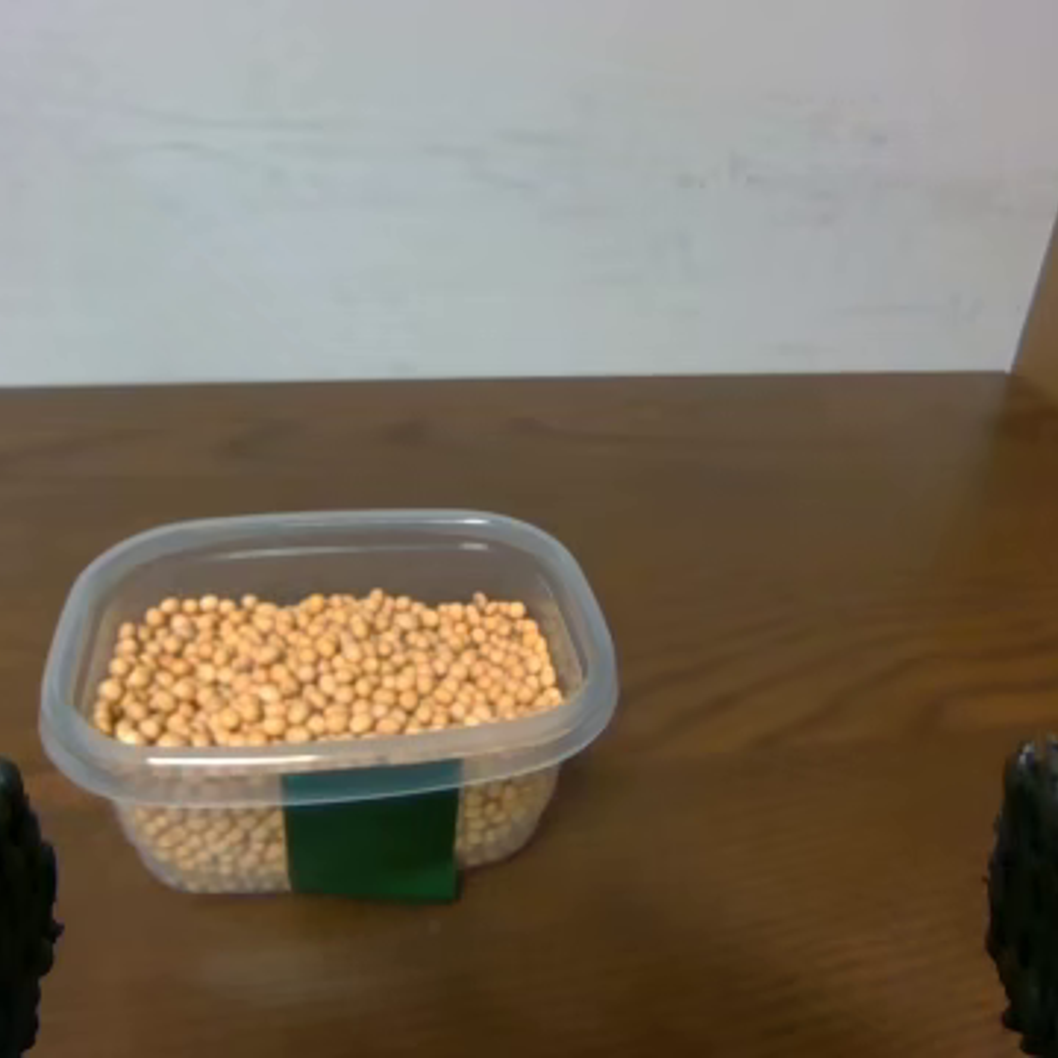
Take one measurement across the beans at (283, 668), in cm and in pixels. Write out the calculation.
Real size ≈ 13.1 cm
Opposite edges: (102, 674), (555, 659)
Size in pixels = √((555 − 102)² + (674 − 659)²) = 453 px
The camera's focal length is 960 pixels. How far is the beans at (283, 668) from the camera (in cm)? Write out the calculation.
Depth = focal length × real size ÷ size in pixels = 960 × 13.1 ÷ 453 = 27.8 cm
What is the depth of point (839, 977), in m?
0.267
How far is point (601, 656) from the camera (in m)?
0.263
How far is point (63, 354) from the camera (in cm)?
56.6
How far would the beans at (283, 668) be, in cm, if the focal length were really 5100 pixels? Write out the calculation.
Depth = focal length × real size ÷ size in pixels = 5100 × 13.1 ÷ 453 = 147.5 cm
